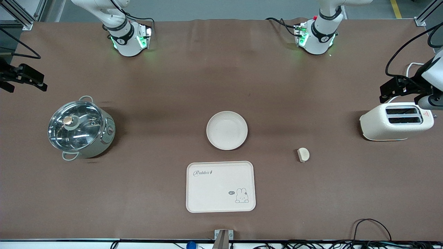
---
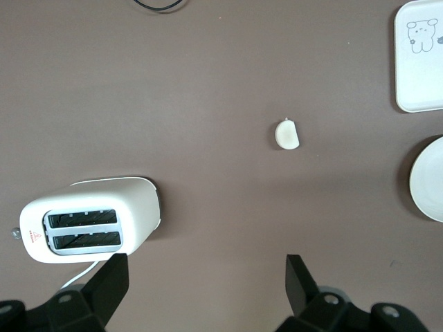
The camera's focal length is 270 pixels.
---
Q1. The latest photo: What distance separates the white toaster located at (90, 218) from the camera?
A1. It's roughly 52.6 cm from the lens.

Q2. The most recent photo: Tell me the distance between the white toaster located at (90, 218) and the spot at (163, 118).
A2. Roughly 26.3 cm.

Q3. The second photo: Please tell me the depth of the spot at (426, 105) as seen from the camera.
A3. 57.6 cm or so.

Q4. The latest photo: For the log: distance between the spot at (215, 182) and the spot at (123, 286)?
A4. The distance is about 48.9 cm.

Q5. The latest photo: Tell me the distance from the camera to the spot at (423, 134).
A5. Maybe 58.8 cm.

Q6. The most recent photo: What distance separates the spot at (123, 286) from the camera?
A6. Around 14.2 cm.

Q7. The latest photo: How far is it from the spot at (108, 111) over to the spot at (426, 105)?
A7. Roughly 70.8 cm in a straight line.

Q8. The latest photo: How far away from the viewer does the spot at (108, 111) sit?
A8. Depth: 61.8 cm.

